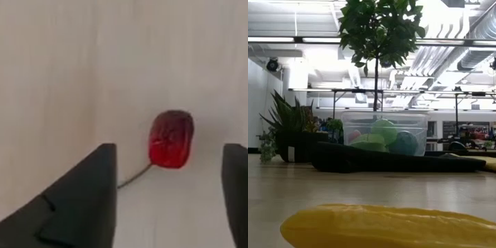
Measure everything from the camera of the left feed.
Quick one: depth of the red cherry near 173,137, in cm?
16.3
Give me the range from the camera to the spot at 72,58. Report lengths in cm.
17.7
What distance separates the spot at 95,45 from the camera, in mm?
178
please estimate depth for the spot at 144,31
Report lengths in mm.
179
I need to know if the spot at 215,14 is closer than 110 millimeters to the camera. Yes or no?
no
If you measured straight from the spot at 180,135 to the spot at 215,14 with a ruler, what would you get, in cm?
6.0
